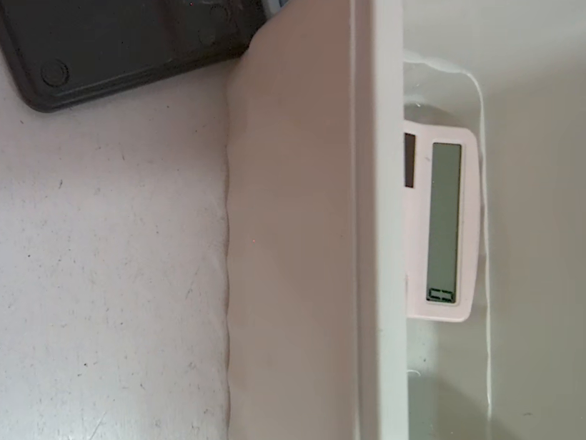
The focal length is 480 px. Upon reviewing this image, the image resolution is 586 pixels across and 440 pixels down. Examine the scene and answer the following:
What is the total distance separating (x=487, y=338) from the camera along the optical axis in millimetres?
334

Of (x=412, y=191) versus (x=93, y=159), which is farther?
(x=412, y=191)

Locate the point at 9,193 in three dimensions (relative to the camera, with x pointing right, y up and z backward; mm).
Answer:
(-131, 11, -206)

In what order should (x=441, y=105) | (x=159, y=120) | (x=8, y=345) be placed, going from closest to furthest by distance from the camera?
(x=8, y=345), (x=159, y=120), (x=441, y=105)

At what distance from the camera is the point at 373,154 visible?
14.2 cm

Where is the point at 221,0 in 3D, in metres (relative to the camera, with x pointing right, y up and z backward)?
(-0.036, 0.102, -0.236)

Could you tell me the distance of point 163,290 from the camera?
0.815 feet

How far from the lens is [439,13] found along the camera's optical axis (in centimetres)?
25.4

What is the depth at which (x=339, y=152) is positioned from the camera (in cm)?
16.0

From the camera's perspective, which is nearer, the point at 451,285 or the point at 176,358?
the point at 176,358

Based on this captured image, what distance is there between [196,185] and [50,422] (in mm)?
132

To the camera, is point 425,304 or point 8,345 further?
point 425,304

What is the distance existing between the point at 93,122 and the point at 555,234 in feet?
0.889

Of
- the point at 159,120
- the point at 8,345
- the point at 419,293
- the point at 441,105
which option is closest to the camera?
the point at 8,345

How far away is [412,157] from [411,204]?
0.095 ft

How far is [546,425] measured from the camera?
0.308 meters

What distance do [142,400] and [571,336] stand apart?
0.804 ft

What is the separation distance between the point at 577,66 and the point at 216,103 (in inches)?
8.07

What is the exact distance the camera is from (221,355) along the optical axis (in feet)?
0.873

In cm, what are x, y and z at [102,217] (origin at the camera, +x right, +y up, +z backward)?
(-9.6, 0.1, -23.1)

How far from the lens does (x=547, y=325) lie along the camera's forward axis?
30.9 cm

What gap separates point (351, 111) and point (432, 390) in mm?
265

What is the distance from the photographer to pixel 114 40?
217 millimetres
